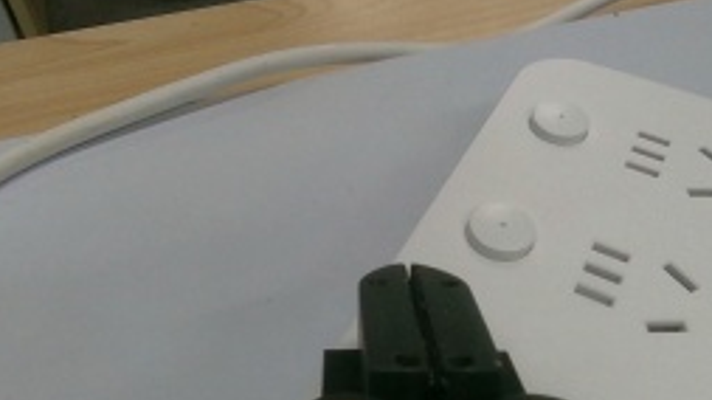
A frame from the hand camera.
Question: Where should a robot be, right or left of the power strip, to push it away from the side edge of the picture it's nearest?
Answer: Right.

Question: If this photo were printed as a transparency, would the power strip appear on the right or left when viewed face-down?
Answer: Left.

Question: Would it be wrong to say the round button at x=502, y=229 is in the left half of the picture?
Answer: Yes.

